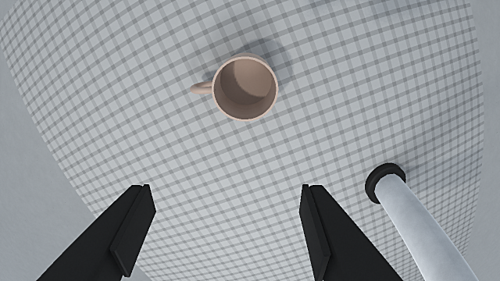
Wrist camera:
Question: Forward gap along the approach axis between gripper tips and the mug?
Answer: 318 mm

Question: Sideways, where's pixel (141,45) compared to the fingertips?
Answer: left 166 mm

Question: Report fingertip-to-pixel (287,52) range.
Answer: 332 mm

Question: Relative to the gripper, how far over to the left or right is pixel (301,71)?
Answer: right 94 mm

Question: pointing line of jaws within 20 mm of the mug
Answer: nope

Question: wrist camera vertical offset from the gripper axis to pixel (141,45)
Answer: up 45 mm

